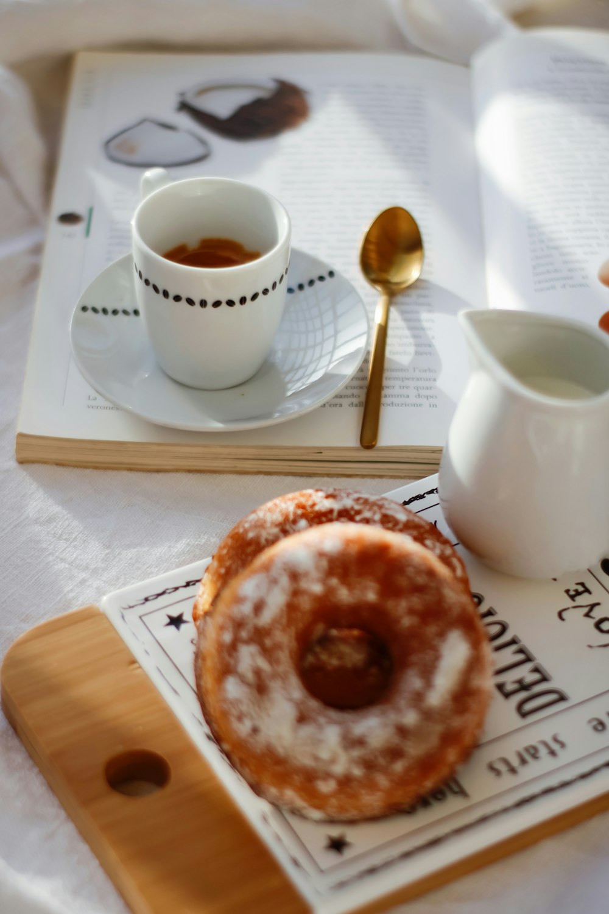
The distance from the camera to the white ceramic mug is forty-eight centimetres.
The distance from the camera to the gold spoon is fifty-six centimetres.
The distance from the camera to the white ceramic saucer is fifty centimetres.
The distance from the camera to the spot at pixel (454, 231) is fifty-nine centimetres.
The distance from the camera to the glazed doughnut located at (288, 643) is thirty-eight centimetres.
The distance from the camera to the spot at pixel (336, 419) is fifty-one centimetres.
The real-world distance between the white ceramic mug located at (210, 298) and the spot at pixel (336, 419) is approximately seven centimetres.
